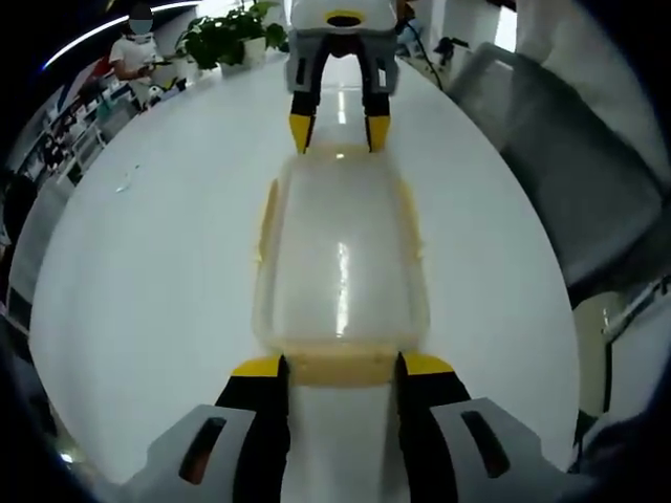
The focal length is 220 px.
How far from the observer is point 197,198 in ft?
0.638

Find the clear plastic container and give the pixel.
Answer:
(341, 252)

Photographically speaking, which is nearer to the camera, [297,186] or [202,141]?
[297,186]

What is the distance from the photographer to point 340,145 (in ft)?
0.735

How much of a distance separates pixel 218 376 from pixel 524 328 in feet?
0.753

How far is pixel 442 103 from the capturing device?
31.0 cm

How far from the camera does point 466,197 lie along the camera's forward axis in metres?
0.188

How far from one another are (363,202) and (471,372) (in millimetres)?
154

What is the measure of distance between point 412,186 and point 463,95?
0.344 m

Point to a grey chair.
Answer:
(566,147)

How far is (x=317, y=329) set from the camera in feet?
0.434

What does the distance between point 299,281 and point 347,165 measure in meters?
0.125

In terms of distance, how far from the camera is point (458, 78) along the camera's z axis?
1.015ft

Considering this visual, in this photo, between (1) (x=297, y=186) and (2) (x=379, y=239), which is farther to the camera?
(1) (x=297, y=186)

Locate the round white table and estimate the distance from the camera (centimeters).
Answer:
[157,272], 15.3 centimeters

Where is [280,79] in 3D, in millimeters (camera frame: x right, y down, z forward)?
(-142, -406, 390)

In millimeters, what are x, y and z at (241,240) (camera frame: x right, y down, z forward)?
(-80, -9, 167)

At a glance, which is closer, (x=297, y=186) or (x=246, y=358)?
(x=246, y=358)

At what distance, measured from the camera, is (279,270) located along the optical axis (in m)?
0.152

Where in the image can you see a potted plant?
(225,37)

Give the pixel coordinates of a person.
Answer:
[136, 52]

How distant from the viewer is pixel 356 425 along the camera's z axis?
103 mm
